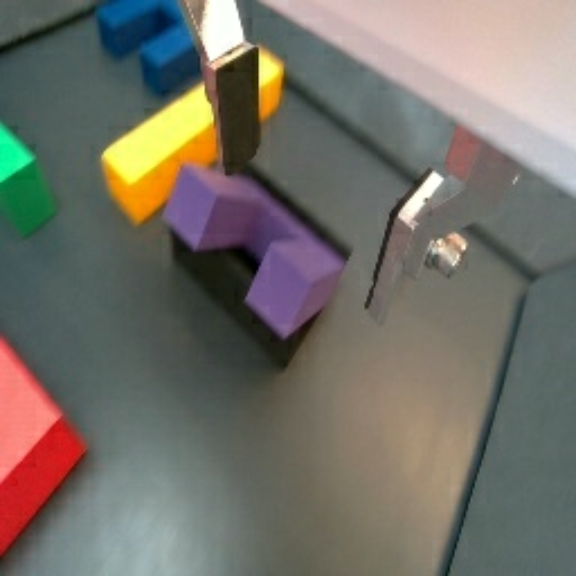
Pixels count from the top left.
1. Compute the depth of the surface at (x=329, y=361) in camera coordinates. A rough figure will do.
0.28 m
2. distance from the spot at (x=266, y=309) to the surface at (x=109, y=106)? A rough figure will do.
0.28 m
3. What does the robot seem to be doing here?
Picking up or stacking coloured blocks
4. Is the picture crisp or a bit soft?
A bit soft and grainy
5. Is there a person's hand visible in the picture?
No, none visible
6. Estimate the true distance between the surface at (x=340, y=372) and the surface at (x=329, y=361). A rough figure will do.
0.01 m
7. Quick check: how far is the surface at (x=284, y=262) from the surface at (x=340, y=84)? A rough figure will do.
0.28 m
